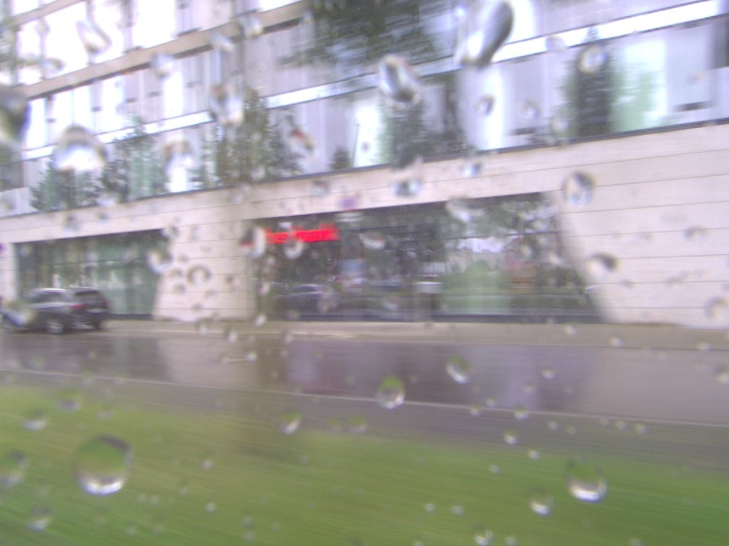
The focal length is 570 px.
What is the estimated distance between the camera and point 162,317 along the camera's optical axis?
22113mm

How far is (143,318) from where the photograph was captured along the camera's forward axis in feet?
75.3

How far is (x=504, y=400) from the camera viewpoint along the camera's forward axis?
7.31 m

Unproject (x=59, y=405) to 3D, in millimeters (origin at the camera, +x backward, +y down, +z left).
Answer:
(-5658, 1305, 3109)

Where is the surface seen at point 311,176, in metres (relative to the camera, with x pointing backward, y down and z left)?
(-19.16, -3.12, 1.78)

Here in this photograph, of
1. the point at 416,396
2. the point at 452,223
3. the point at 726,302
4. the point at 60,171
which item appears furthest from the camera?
the point at 60,171

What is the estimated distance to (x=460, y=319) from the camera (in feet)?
55.4

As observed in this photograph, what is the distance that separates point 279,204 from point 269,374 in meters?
16.2

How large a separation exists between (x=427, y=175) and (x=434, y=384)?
9.82 meters

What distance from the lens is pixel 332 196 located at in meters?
18.6

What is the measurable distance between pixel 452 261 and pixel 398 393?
10.0 metres

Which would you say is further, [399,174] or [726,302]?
[399,174]

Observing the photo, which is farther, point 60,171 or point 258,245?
point 60,171

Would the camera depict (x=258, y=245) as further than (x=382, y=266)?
No

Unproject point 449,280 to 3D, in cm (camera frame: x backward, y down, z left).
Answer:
(-1742, 22, -259)

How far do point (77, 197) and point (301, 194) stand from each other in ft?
39.1

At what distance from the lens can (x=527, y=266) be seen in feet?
53.4

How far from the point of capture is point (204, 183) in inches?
849

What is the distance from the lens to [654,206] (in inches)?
567

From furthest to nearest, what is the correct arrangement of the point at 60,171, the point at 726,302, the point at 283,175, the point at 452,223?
1. the point at 60,171
2. the point at 283,175
3. the point at 452,223
4. the point at 726,302

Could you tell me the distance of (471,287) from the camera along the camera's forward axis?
1701 cm

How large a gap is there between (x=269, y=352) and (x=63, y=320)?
17.2 metres

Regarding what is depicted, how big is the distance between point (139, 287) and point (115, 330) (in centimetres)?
521
